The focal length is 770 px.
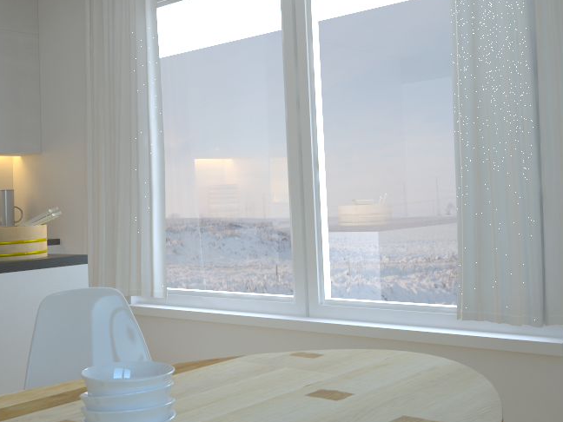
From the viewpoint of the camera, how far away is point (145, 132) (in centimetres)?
461

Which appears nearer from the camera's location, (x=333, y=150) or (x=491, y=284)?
(x=491, y=284)

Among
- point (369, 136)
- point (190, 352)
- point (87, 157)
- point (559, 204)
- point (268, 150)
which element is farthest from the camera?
point (87, 157)

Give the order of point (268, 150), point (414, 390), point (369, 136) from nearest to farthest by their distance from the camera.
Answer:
point (414, 390) < point (369, 136) < point (268, 150)

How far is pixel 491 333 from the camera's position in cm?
328

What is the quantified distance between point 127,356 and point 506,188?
1610mm

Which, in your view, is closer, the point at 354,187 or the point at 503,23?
the point at 503,23

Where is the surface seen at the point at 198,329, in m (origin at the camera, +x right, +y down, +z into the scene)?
(-0.47, 0.67, 4.45)

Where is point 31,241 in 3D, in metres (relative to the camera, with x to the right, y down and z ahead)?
(-1.05, 0.13, 3.27)

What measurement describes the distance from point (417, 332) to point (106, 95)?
2.54 meters

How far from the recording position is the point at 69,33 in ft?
17.1

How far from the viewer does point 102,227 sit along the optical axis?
15.9 feet

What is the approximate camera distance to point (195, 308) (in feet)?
14.8

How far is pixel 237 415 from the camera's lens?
1570mm

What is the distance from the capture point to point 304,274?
13.1 feet

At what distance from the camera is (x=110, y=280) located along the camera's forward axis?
15.8ft

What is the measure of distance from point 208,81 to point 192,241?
95 centimetres

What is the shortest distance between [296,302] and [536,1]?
1921mm

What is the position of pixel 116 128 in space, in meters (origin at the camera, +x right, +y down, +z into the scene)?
(-1.01, -0.51, 4.72)

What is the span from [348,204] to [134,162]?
148cm

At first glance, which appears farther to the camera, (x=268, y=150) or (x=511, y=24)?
(x=268, y=150)

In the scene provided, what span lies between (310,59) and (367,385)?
2.46m

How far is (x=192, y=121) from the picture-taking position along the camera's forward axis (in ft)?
14.9
